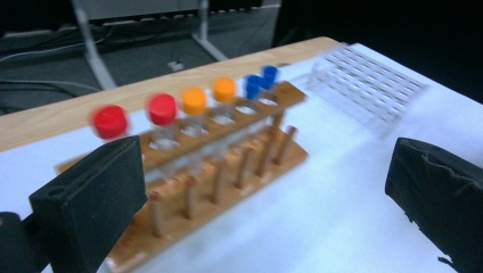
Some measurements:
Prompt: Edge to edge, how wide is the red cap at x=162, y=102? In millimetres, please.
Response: About 18 mm.

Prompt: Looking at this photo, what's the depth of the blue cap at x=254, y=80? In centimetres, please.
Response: I'd say 22.1 cm.

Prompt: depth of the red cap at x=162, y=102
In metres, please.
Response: Estimated at 0.168 m.

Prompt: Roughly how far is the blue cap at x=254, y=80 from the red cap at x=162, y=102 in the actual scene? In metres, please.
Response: Estimated: 0.088 m.

